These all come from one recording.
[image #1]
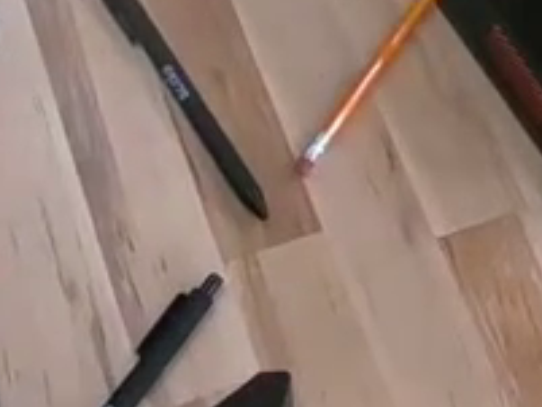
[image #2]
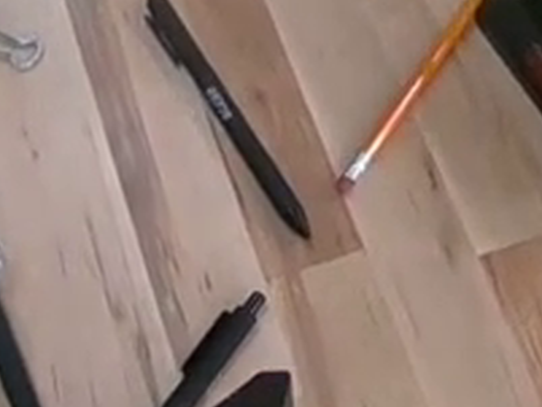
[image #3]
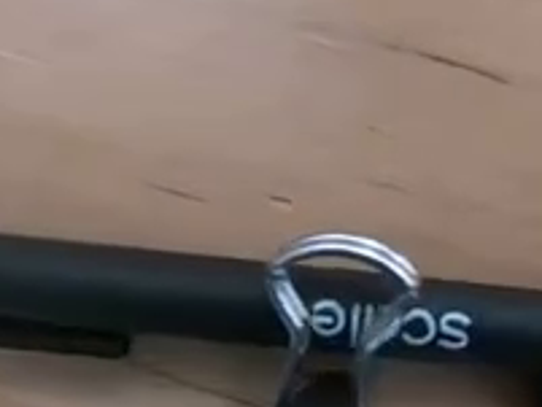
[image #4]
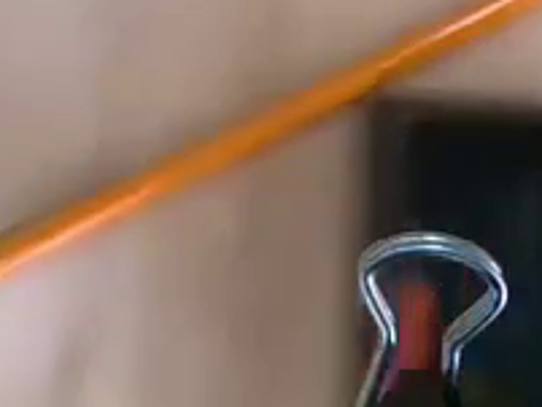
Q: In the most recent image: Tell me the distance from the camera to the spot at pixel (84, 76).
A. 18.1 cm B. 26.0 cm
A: A
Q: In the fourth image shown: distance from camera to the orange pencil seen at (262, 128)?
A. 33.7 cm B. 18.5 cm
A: B
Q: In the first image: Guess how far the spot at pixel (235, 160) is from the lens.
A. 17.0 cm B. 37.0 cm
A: B
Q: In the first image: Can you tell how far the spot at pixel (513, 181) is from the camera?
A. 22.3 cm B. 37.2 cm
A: B
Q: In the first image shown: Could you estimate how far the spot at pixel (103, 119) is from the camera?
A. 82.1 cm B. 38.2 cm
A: B
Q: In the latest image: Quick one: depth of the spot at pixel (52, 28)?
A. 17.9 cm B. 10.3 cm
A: A
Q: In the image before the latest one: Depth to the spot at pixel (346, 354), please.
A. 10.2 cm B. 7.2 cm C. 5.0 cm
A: A
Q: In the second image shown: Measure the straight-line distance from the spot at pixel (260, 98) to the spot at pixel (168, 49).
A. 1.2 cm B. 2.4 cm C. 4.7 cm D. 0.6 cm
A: C
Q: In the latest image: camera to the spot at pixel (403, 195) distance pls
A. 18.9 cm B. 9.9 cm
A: A
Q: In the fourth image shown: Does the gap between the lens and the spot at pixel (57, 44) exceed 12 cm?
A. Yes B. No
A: A
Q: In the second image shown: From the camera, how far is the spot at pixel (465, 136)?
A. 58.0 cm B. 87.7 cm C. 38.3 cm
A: C
